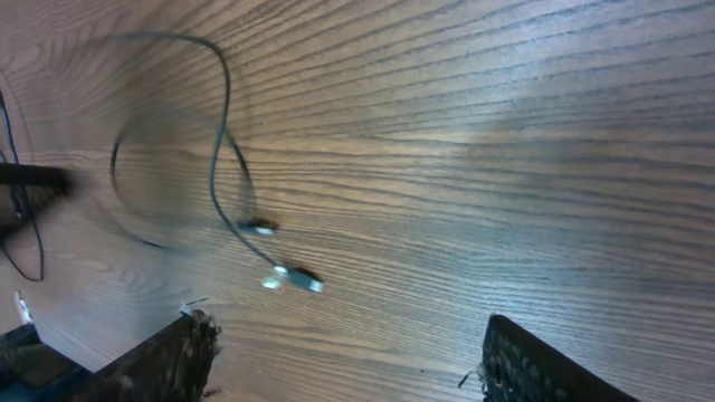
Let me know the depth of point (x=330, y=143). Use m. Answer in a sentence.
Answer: In this image, the depth of point (x=330, y=143) is roughly 0.251m.
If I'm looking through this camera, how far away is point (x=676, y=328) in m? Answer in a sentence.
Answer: In camera coordinates, point (x=676, y=328) has a depth of 0.179m.
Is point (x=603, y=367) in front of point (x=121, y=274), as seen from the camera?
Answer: yes
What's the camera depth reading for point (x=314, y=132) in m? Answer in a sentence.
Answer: In this image, the depth of point (x=314, y=132) is roughly 0.255m.
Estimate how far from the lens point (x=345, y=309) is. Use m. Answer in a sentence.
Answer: The z-distance from the camera to point (x=345, y=309) is 0.292m.
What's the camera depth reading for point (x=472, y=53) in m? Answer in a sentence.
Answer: Point (x=472, y=53) lies at roughly 0.189m from the camera.
